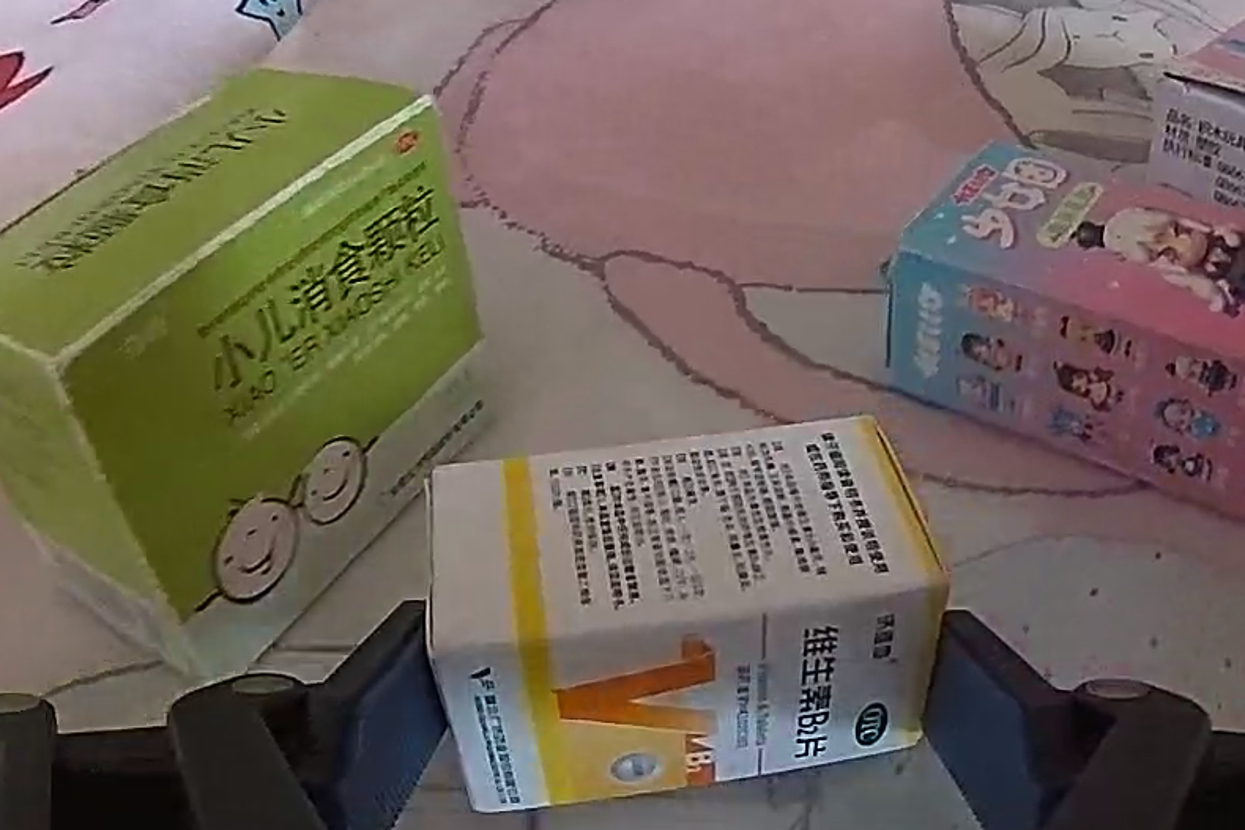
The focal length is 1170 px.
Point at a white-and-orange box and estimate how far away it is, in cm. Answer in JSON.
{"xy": [683, 613], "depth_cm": 11.8}
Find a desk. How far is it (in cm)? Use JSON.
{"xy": [754, 14], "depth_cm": 37.5}
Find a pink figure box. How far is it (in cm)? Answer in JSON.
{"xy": [1132, 329], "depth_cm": 17.2}
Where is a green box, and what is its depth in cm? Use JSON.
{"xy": [210, 337], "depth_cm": 14.2}
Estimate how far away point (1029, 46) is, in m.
0.344
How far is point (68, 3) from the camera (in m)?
0.758
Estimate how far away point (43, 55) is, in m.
0.672
